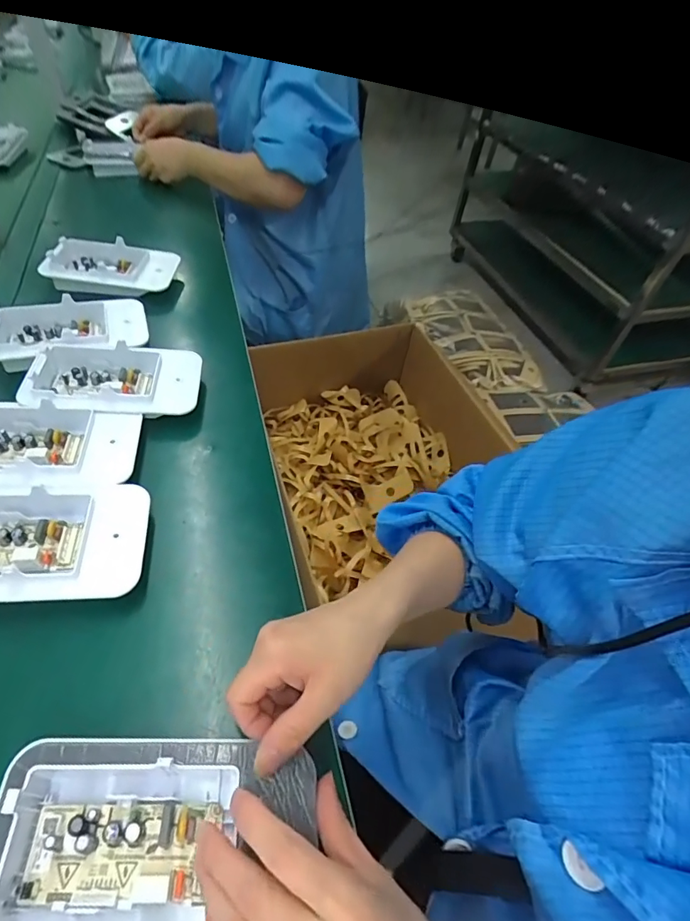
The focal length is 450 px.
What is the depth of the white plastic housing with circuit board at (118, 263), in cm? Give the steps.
Opposite edges: (43, 259), (176, 271)
Actual size ≈ 18.6 cm
Apparent size = √((176 − 43)² + (271 − 259)²) = 134 px
Distance = focal length × actual size ÷ apparent size = 450 × 18.6 ÷ 134 = 62.5 cm
